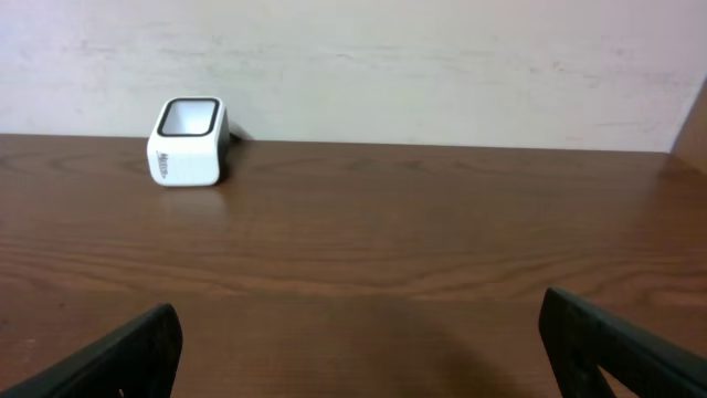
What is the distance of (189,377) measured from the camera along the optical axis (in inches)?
9.86

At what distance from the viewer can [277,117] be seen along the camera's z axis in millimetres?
596

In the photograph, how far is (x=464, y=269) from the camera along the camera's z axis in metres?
0.35

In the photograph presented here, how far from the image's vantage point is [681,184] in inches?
20.58

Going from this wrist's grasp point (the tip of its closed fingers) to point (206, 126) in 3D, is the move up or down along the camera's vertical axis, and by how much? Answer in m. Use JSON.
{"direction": "up", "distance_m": 0.130}

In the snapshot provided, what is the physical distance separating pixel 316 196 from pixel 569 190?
0.35m

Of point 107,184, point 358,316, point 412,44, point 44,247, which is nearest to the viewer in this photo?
point 358,316

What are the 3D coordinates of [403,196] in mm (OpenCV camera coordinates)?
(70, -2, 468)

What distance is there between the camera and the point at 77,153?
1.808ft

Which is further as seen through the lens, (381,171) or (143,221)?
(381,171)

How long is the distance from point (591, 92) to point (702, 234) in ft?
0.86

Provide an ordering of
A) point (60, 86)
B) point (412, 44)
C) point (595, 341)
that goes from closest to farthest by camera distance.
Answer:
point (595, 341)
point (412, 44)
point (60, 86)

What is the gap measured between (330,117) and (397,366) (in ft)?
1.39

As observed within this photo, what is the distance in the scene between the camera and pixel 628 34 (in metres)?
0.52

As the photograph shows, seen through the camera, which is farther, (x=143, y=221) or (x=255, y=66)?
(x=255, y=66)

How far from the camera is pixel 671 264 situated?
0.37m

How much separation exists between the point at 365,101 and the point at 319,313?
37.9 cm

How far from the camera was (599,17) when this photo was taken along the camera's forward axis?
51.2 centimetres

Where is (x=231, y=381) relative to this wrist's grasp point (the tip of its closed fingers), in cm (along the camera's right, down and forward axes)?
(-8.3, 9.4, 15.4)

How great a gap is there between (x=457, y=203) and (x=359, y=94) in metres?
0.24

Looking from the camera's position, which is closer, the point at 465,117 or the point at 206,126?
the point at 206,126

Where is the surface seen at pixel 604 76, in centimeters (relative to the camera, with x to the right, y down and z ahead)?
(39.8, -18.8, 55.4)

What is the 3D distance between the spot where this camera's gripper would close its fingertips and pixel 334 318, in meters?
0.21

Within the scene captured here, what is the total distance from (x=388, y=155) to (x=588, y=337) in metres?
0.51

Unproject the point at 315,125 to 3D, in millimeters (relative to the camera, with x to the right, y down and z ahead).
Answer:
(-58, -121, 601)

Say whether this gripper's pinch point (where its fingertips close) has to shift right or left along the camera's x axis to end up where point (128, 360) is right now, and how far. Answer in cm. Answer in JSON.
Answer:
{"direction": "left", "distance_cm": 4.7}

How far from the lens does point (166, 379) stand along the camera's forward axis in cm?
8.8
